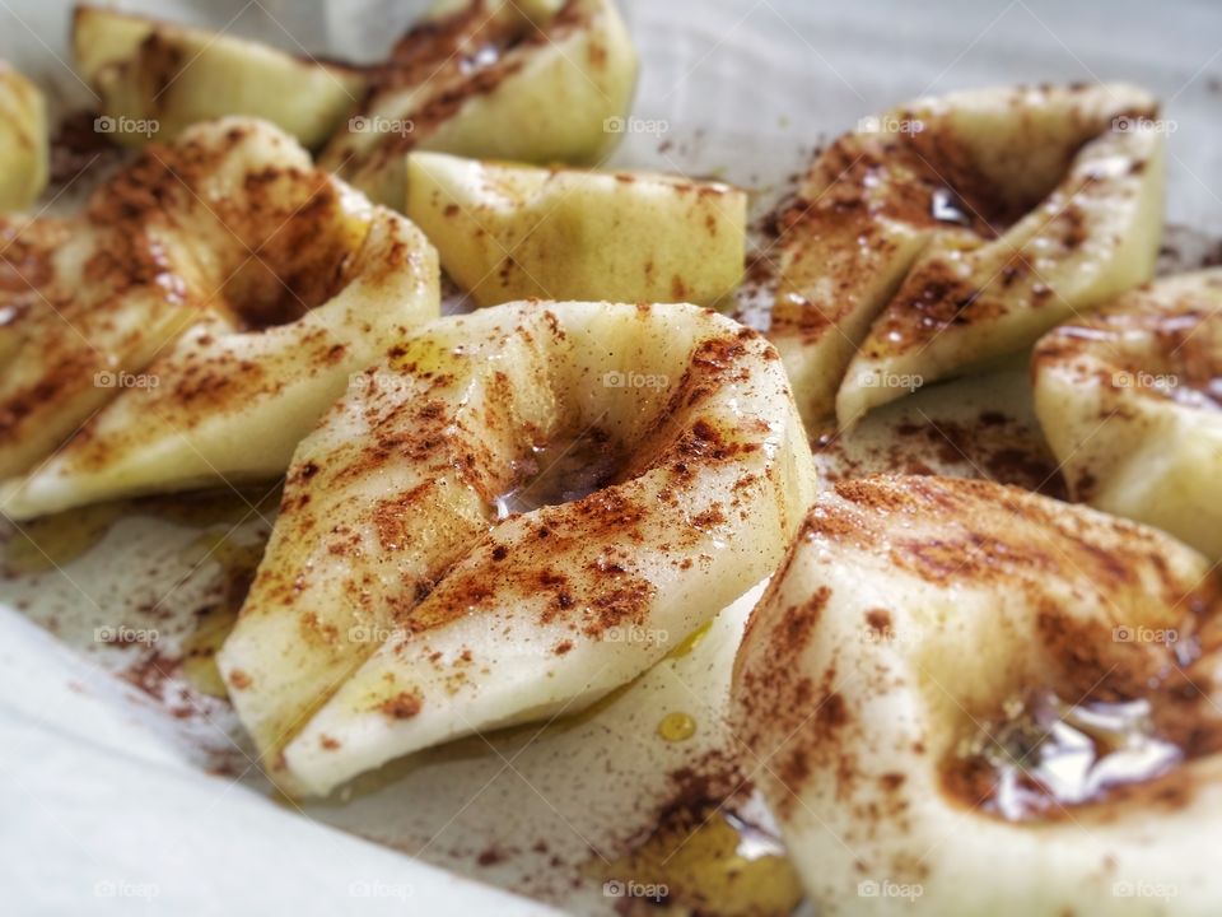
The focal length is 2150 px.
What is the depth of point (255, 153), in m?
0.29
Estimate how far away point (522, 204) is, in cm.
28.5
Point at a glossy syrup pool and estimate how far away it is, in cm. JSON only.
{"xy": [1058, 757], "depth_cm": 21.5}
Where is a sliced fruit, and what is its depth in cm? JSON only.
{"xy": [490, 582], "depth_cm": 23.2}
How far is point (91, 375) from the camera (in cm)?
27.1
